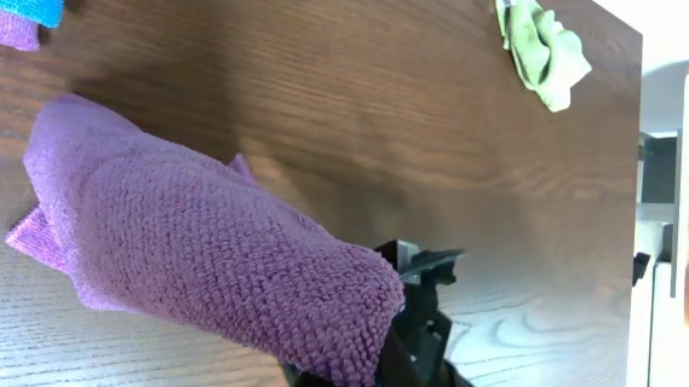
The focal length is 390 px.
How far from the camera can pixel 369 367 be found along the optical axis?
0.068 m

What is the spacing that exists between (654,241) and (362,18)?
1.117 m

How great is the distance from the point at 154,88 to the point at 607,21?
2.588ft

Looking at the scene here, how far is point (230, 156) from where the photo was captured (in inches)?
13.21

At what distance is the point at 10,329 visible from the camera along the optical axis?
25.9cm

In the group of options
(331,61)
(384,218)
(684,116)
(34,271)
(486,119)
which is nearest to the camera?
(34,271)

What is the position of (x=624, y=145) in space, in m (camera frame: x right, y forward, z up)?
(0.556, 0.758, 0.095)

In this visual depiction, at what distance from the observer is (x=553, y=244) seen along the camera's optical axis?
621 mm

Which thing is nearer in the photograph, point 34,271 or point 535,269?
point 34,271

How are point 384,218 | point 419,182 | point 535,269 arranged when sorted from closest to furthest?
point 384,218 < point 419,182 < point 535,269

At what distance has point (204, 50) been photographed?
32.3 centimetres

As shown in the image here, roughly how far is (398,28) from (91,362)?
16.42 inches

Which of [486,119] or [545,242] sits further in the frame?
[545,242]

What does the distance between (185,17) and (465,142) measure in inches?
13.53

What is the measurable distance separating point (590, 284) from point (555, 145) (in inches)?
10.95

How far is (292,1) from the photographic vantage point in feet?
1.196

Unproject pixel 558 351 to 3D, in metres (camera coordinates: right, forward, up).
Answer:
(0.359, 0.637, -0.265)

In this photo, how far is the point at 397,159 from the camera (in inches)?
17.20

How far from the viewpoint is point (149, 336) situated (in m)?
0.304

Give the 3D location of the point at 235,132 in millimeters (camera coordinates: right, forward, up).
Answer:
(-92, 338, 52)

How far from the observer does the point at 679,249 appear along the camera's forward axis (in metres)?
0.955

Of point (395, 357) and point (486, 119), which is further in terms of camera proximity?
point (486, 119)

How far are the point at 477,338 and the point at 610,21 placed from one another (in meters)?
0.639
